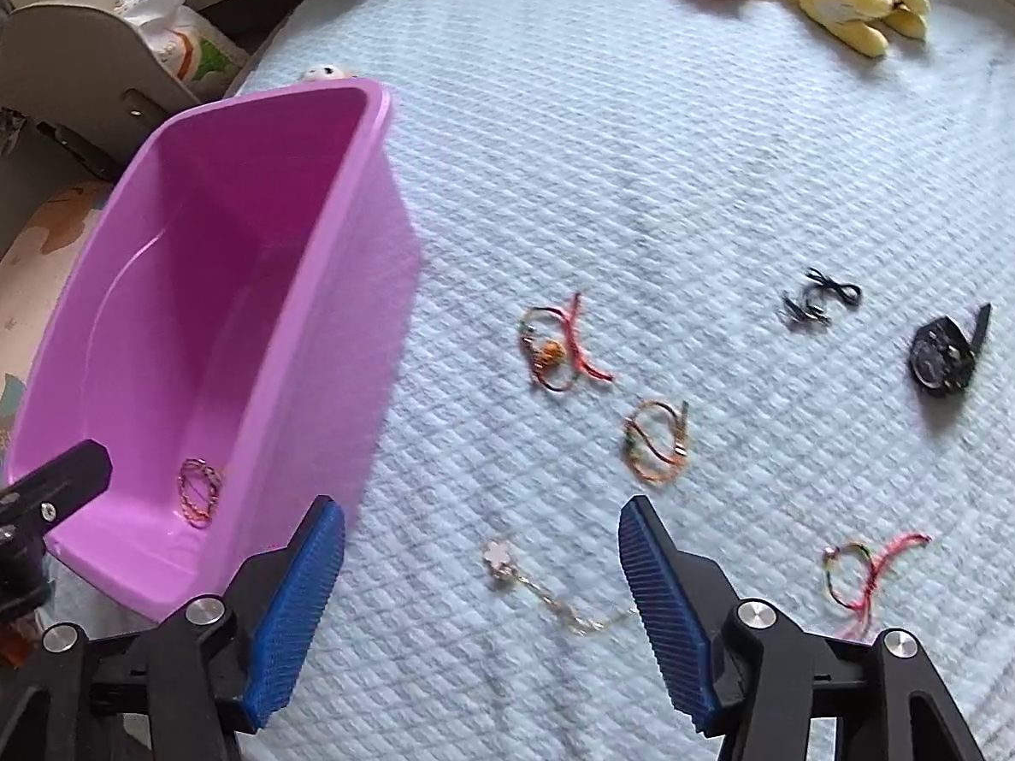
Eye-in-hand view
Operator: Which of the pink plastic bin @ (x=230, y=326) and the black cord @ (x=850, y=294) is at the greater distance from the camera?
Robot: pink plastic bin
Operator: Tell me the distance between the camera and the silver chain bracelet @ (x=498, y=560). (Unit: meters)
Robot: 0.367
